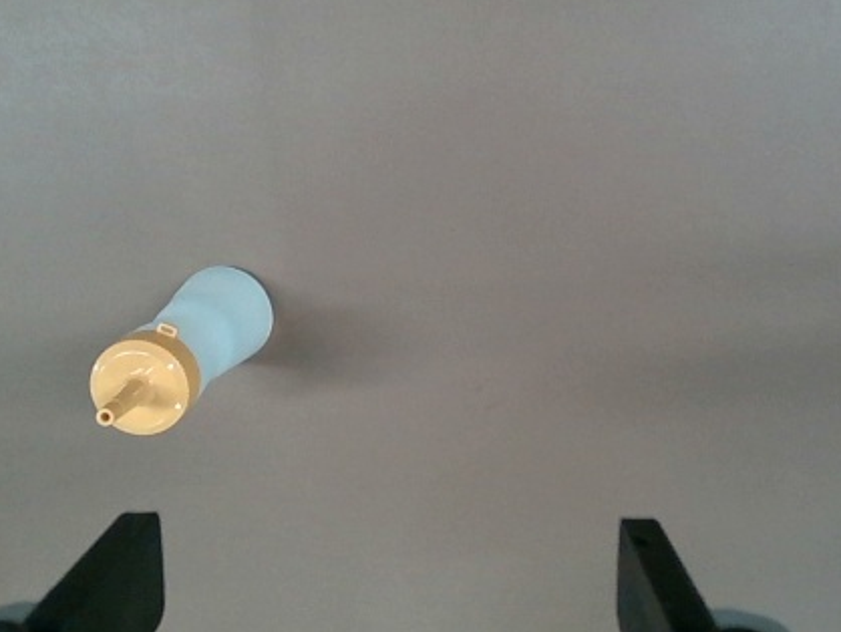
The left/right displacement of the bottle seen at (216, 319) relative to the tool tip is 0.126 m to the left.
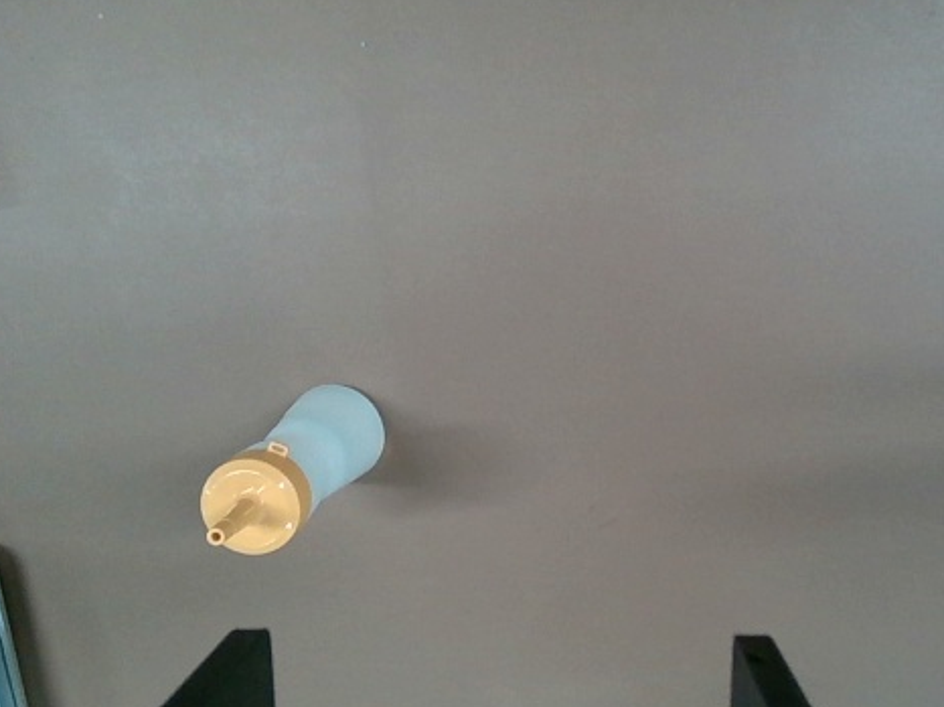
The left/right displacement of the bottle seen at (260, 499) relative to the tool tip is 0.142 m to the left.
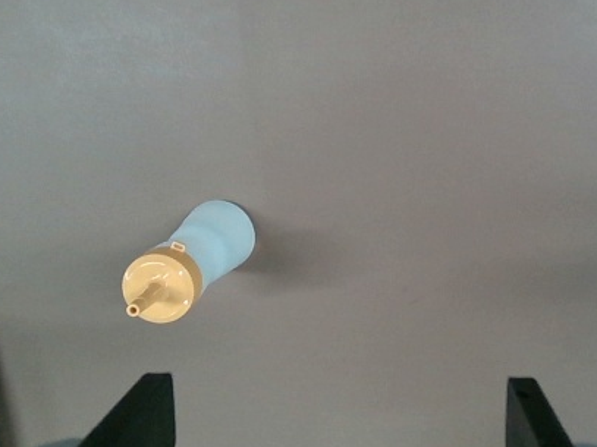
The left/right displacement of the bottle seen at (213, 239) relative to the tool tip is 0.126 m to the left.
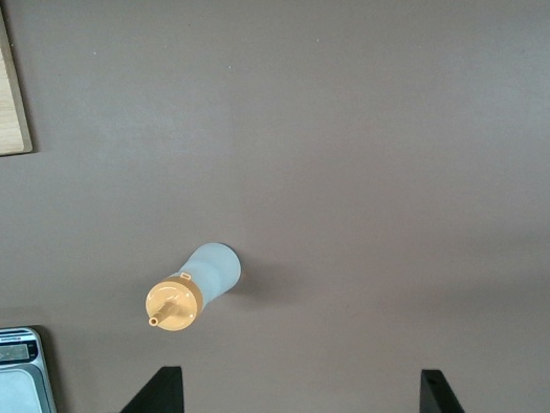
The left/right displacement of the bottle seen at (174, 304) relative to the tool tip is 0.144 m to the left.
